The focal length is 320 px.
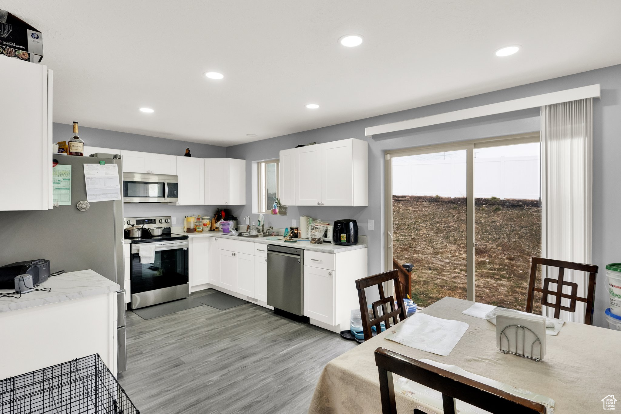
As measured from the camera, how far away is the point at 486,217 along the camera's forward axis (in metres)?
3.08

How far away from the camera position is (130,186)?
14.7 feet

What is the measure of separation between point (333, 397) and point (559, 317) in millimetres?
2030

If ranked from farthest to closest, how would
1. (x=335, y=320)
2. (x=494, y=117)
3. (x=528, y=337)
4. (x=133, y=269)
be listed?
(x=133, y=269) → (x=335, y=320) → (x=494, y=117) → (x=528, y=337)

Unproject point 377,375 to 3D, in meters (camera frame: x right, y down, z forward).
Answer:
(0.26, 0.65, 1.23)

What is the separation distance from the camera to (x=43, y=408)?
39.7 inches

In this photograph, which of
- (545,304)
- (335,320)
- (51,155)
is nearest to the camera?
(51,155)

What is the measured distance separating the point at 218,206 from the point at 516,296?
15.6ft

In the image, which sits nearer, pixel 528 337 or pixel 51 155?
pixel 528 337

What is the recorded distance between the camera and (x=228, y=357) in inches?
115

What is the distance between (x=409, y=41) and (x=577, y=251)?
2047 mm

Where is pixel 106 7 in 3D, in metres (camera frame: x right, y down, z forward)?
(-1.08, -1.05, 1.68)

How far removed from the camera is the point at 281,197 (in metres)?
4.54

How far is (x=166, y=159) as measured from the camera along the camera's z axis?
4.89 m

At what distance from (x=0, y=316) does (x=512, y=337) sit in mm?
2368

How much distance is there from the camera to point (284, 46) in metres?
2.09

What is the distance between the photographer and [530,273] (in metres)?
2.34

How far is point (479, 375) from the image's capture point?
47.3 inches

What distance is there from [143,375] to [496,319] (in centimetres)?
266

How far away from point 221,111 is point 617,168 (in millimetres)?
3584

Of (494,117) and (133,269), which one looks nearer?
(494,117)

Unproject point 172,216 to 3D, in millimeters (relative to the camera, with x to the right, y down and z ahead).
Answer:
(-2297, 151, 5285)

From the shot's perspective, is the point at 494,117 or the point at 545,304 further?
the point at 494,117
